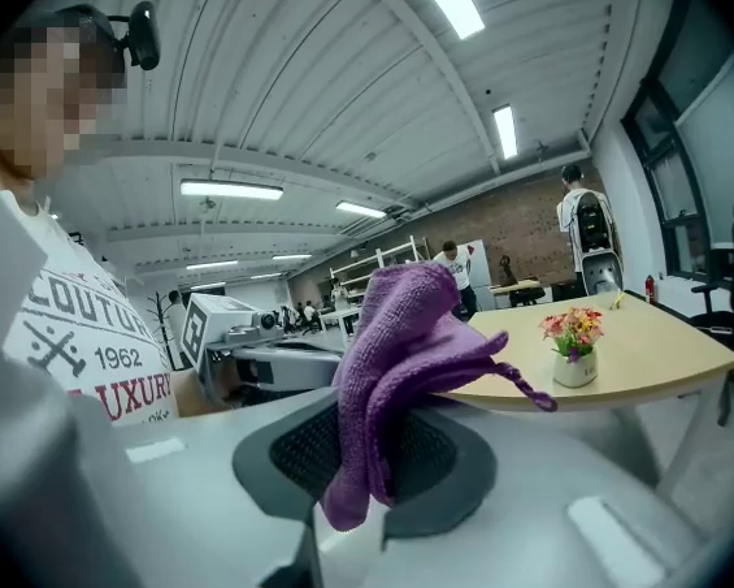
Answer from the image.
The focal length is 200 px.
From the camera's point of view, which is nearer: the spot at 459,156 or the spot at 209,285?
Answer:
spot at 459,156
Let me know the depth of the spot at 281,163. [feet]
Answer:
6.8
Not the pixel distance, the real one: how far is the spot at 429,207 from the spot at 529,164 (feet)?
Answer:
7.3
Tell me how far into the scene the spot at 529,164 sits, measured from the camera. [feet]
Answer:
8.5
For the spot at 496,264 and the spot at 289,292, which is farther from the camera?
Answer:
spot at 289,292
Estimate depth: the spot at 429,207. [feet]
Answer:
13.4
